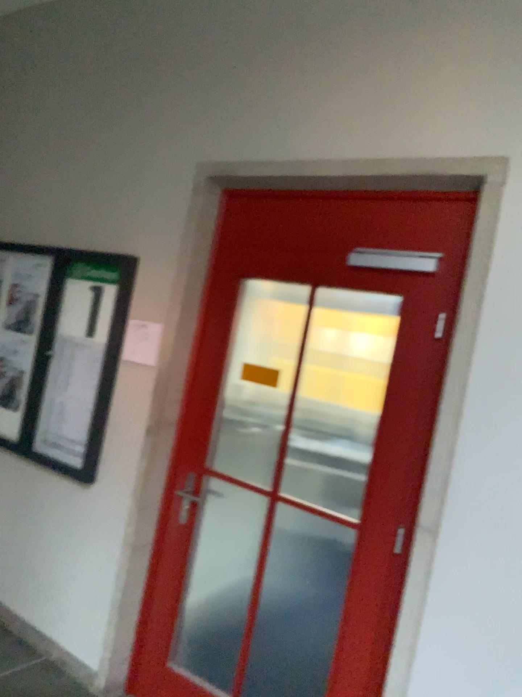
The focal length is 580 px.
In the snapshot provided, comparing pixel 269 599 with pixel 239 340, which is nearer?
pixel 269 599

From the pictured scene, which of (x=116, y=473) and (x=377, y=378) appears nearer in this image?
(x=377, y=378)

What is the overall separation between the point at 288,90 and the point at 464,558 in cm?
195

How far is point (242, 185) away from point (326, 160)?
436mm

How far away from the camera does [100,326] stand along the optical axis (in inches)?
117

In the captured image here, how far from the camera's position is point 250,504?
246 centimetres

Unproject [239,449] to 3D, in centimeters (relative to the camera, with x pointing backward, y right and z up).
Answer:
(-263, -9, -49)

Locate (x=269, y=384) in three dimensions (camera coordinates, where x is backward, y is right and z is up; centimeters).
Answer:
(-262, 4, -19)

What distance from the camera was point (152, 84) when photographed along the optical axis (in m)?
2.97

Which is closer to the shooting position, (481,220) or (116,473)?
(481,220)

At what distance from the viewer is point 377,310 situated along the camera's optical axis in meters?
2.21

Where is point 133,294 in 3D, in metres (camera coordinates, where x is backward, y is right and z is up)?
(-2.87, -0.62, 0.23)

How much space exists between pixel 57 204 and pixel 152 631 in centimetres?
229

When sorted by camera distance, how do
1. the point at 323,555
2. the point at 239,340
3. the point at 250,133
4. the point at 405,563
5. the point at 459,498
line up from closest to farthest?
the point at 459,498 → the point at 405,563 → the point at 323,555 → the point at 250,133 → the point at 239,340

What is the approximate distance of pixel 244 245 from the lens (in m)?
2.63

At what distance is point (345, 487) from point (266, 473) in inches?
15.0

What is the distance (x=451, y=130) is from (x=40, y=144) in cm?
244

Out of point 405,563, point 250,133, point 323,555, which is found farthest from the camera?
point 250,133

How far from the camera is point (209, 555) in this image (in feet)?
8.44

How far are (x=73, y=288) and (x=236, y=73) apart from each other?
1.37 metres

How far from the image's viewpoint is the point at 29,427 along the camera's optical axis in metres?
3.18

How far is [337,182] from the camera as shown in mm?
2344

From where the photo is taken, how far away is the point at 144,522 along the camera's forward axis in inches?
105
